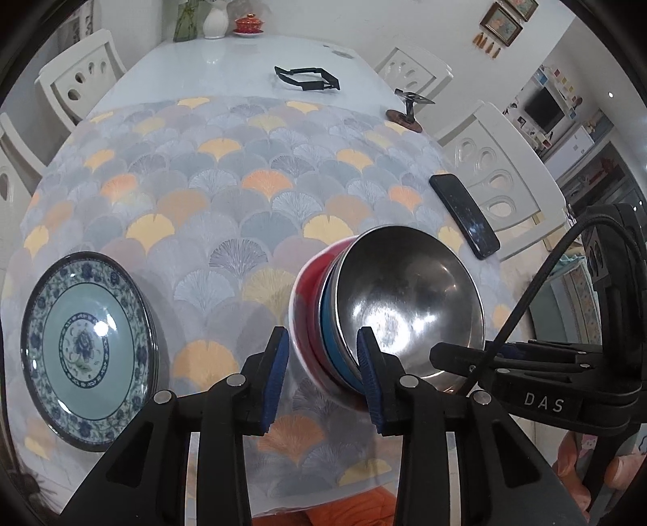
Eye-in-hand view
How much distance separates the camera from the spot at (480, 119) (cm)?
41.5 centimetres.
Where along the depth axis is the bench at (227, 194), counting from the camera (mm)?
249 millimetres.
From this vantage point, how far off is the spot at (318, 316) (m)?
0.140 metres.
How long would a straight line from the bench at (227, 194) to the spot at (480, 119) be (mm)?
577 millimetres.
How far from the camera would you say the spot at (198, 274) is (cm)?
20.6 centimetres.
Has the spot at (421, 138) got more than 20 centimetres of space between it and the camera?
Yes.
